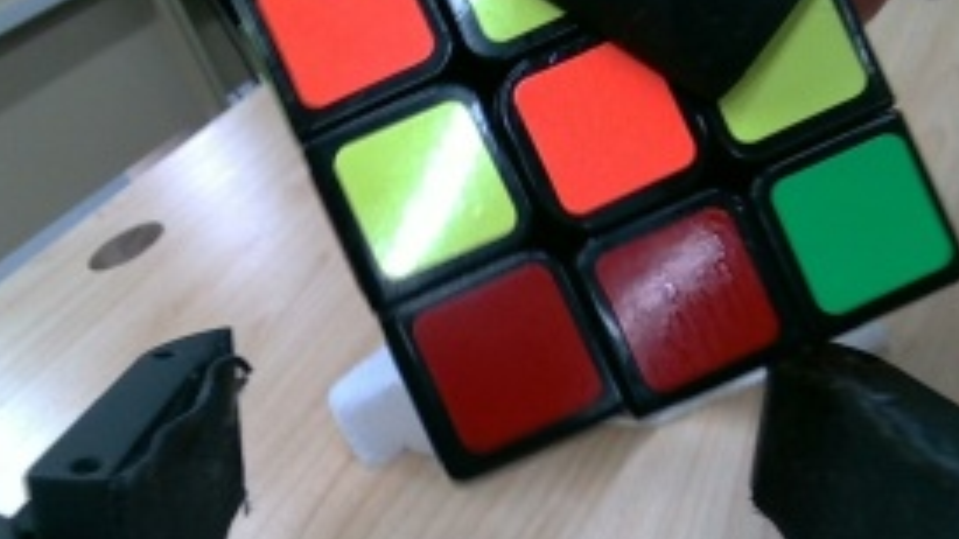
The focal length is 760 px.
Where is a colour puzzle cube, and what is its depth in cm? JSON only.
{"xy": [610, 232], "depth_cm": 9.7}
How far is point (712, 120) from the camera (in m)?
0.095
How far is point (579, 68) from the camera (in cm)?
9.5
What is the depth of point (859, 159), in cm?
9.5
